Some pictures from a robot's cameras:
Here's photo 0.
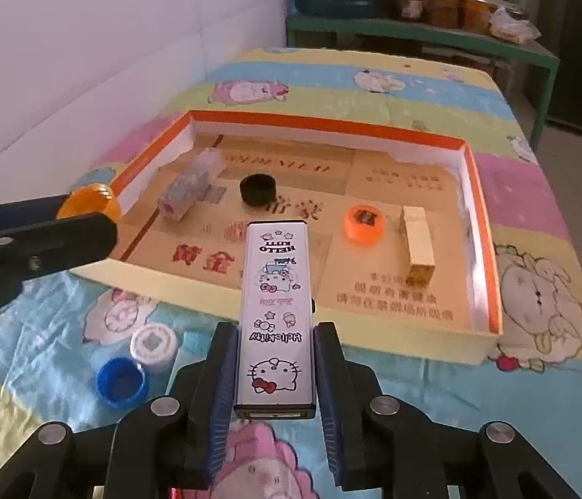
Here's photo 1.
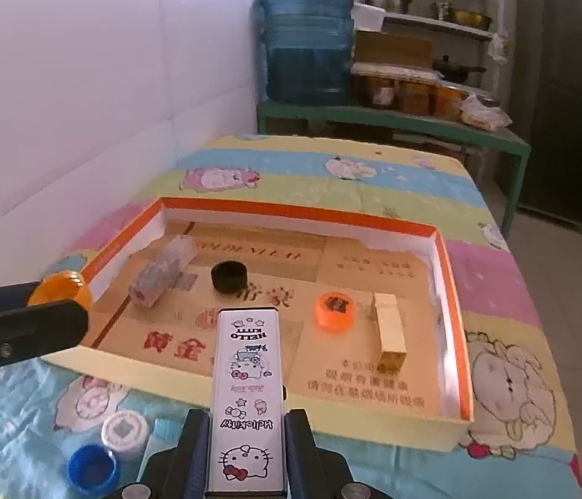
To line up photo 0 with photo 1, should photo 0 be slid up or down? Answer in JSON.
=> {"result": "down"}
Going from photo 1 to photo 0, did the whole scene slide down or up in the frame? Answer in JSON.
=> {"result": "up"}
